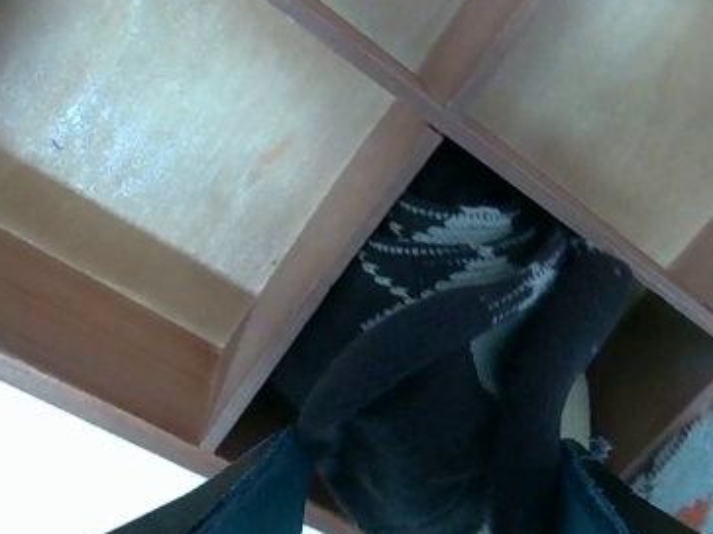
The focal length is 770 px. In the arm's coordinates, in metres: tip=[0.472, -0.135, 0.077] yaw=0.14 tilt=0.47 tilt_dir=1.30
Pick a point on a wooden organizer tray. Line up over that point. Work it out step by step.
Wooden organizer tray: at (134, 108)
Spot straight below the gripper: (426, 451)
Gap right in the image ≈ -0.056 m
Gap up in the image ≈ 0.056 m
Image right, in the arm's axes = (cos(yaw), sin(yaw)) = (cos(0.14), sin(0.14)) = (0.990, 0.140)
Image up, in the arm's axes = (-sin(yaw), cos(yaw)) = (-0.140, 0.990)
Move = gap right × image right + gap up × image up = -0.056 × (0.990, 0.140) + 0.056 × (-0.140, 0.990) = (-0.063, 0.048) m
New position = tip + move = (0.472, -0.135) + (-0.063, 0.048) = (0.409, -0.087) m
Length of the move = √((-0.063)² + 0.048²) = 0.079 m
Lined up before moving (within 0.02 m)? 0.079 ≥ 0.02, so no
